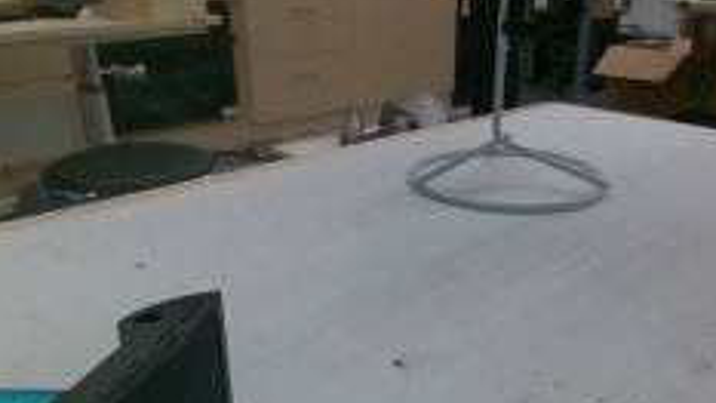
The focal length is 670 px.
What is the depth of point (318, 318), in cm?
27.6
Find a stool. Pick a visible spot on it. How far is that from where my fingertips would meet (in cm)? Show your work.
Where the fingertips would meet: at (504, 332), depth ≈ 11.2 cm
Stool: at (109, 170), depth ≈ 118.9 cm
Forward = object depth - fingertip depth = 118.9 - 11.2 = 107.7 cm
Right of the fingertips ≈ -60.5 cm
Down from the fingertips ≈ -22.5 cm
Total distance = sqrt(forward^2 + right^2 + down^2) = sqrt(107.7^2 + (-60.5)^2 + (-22.5)^2) = 125.6 cm
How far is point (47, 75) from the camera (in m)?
2.163
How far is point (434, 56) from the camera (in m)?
3.498
